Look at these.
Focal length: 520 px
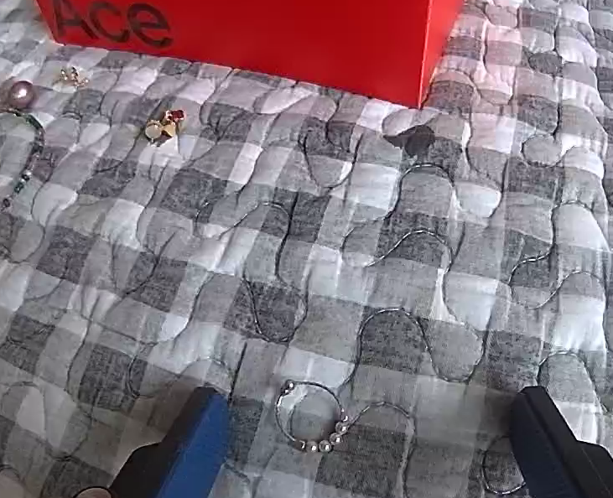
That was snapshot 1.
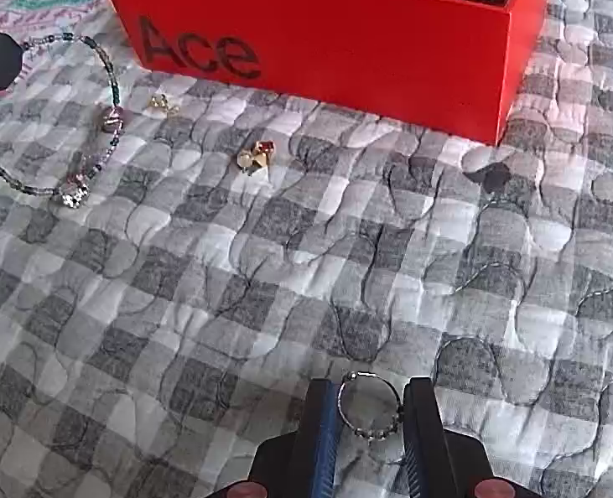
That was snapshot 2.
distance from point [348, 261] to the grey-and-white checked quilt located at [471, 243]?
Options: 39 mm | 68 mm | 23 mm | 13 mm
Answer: 39 mm
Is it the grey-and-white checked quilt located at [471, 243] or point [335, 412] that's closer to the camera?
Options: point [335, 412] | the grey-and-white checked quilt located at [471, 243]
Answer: point [335, 412]
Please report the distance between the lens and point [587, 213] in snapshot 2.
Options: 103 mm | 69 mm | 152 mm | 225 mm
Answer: 152 mm
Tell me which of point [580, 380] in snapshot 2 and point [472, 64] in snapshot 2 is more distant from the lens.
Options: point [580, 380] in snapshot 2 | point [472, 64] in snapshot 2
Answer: point [472, 64] in snapshot 2
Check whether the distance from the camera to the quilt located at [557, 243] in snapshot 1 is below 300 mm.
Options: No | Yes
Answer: Yes
